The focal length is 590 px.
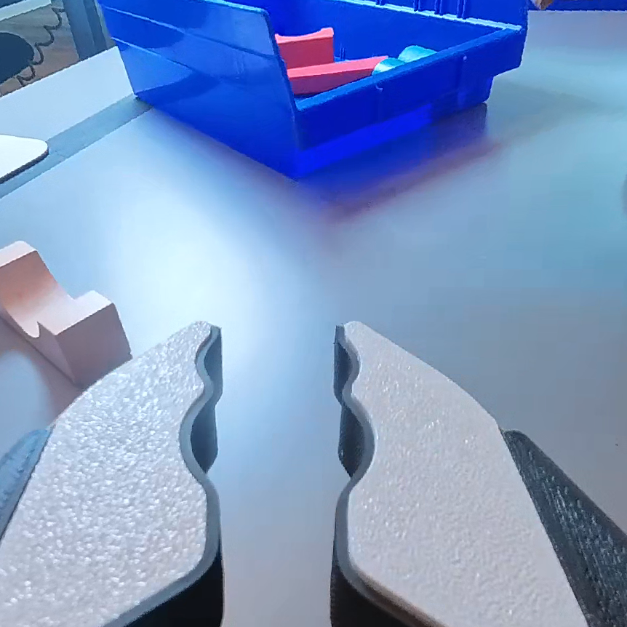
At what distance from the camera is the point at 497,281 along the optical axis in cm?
29.6

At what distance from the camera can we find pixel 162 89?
509 mm

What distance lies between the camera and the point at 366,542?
0.240 ft

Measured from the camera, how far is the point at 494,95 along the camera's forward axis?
0.497 m

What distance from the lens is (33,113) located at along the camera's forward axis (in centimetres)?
56.1

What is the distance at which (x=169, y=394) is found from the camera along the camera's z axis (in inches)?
3.90
